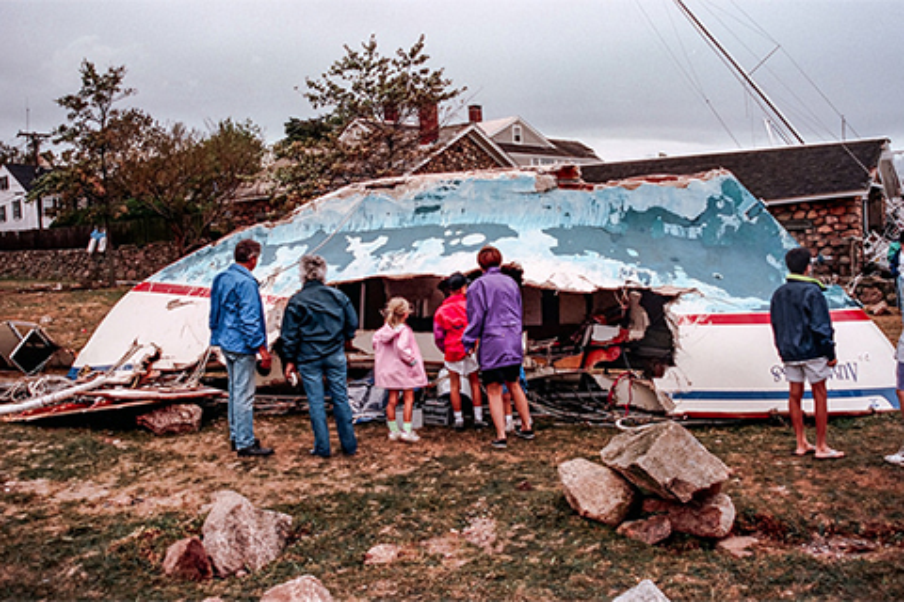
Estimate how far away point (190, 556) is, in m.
4.395
